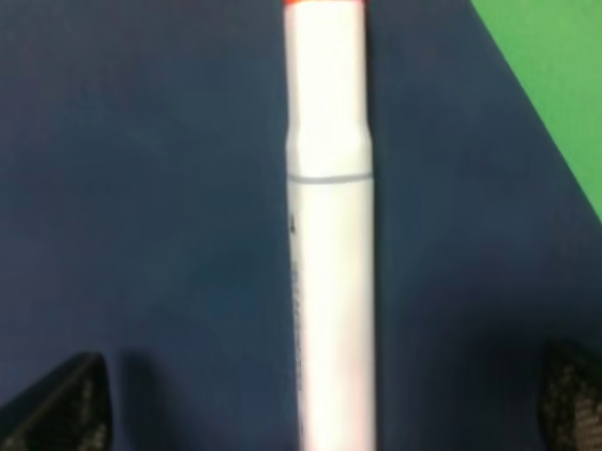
**Tell me if the pen at x=329, y=235 is nearer to the camera than 20 cm.**
yes

**Camera distance of pixel x=426, y=416 in cm? Leave out the unit.**
14.4

**How far away from the viewer does pixel x=457, y=200 sit in cm? Leave out the unit.**
13.2

**I'd like to know the distance between pixel x=334, y=204 and pixel x=459, y=391. [cm] Leave out the unit.**
6.1

**Where along the depth axis is pixel x=118, y=269, counting from the camera in cm? Leave out the unit.**
13.8

**Which one is more in the foreground, pixel x=334, y=204 or pixel x=459, y=391?**
pixel x=334, y=204

